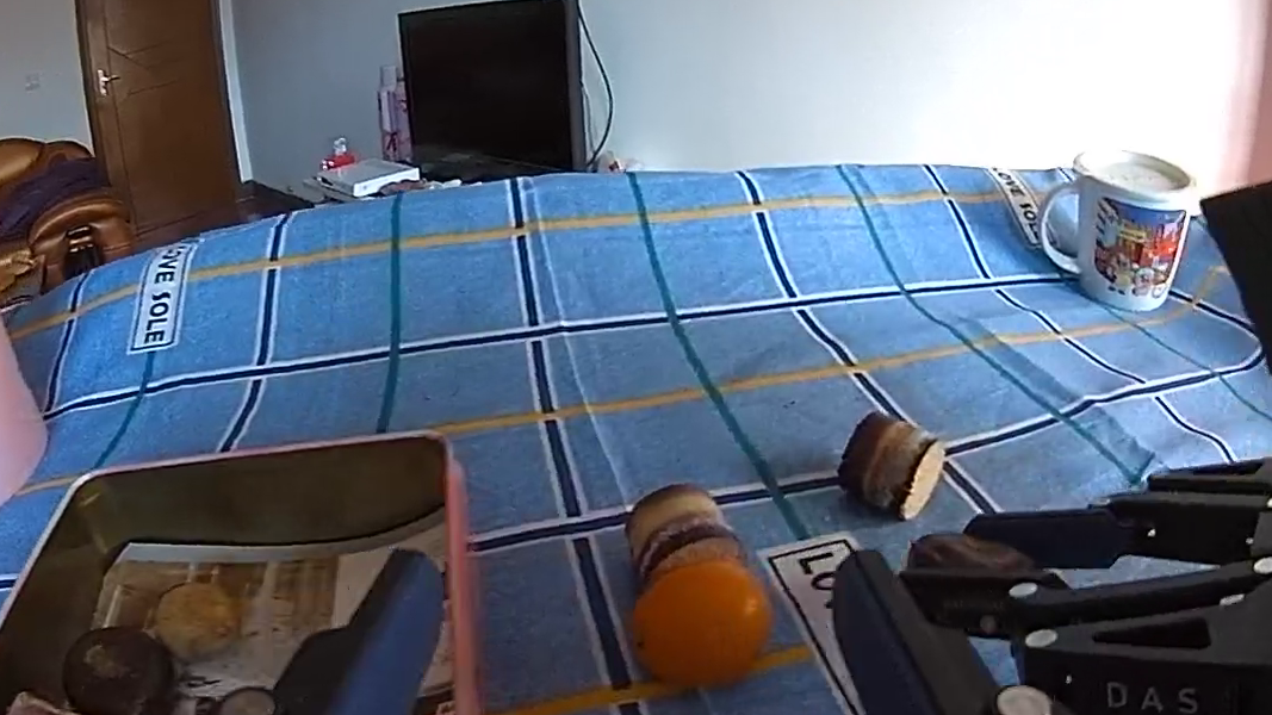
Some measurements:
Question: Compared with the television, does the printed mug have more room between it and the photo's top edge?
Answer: yes

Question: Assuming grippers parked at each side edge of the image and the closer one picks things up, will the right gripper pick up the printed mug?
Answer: yes

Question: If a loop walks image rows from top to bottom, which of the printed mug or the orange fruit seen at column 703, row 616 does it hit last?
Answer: the orange fruit

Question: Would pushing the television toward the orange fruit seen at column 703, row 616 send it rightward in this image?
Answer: yes

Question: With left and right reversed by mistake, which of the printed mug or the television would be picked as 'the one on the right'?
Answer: the television

